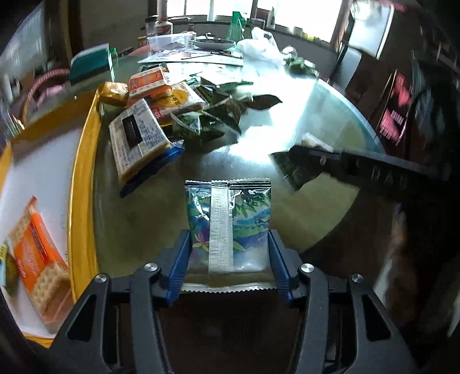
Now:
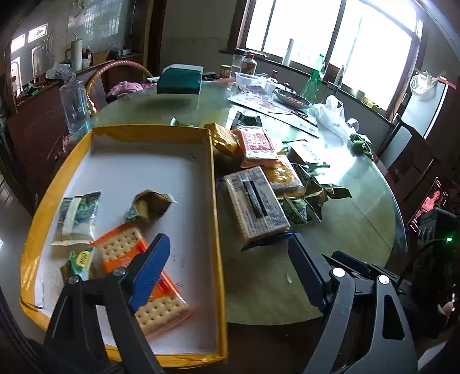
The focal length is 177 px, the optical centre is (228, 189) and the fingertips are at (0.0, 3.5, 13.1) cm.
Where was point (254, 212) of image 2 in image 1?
[128, 144]
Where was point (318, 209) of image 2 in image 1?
[230, 120]
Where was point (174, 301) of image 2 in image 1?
[53, 271]
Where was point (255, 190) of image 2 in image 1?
[134, 122]
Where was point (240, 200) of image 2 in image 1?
[118, 138]
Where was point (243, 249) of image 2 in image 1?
[124, 193]
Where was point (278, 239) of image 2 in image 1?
[160, 165]
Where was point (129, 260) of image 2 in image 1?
[26, 239]
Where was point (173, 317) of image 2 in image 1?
[55, 289]
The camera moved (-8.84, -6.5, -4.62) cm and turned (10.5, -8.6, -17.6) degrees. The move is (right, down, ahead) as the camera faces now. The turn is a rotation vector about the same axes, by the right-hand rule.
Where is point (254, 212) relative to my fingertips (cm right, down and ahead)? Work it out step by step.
In image 1: (128, 144)
Lens distortion: too large to triangulate
Depth ≈ 21.0 cm
Right of the camera = (x − centre x) × depth / focal length = (254 − 228) × 21.0 / 177 = 3.1 cm
Down from the camera = (y − centre y) × depth / focal length = (212 − 189) × 21.0 / 177 = 2.7 cm
Offset = (right, down, depth) − fingertips = (3.1, 2.7, 21.0) − (0.0, 3.5, 13.1) = (3.1, -0.8, 7.9) cm
Between the fingers? no
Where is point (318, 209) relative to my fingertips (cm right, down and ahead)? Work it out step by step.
In image 1: (230, 120)
Lens distortion: too large to triangulate
Depth ≈ 24.6 cm
Right of the camera ≈ 13.8 cm
Down from the camera ≈ 3.0 cm
Offset = (right, down, depth) − fingertips = (13.8, 3.0, 24.6) − (0.0, 3.5, 13.1) = (13.8, -0.5, 11.5) cm
Between the fingers? no
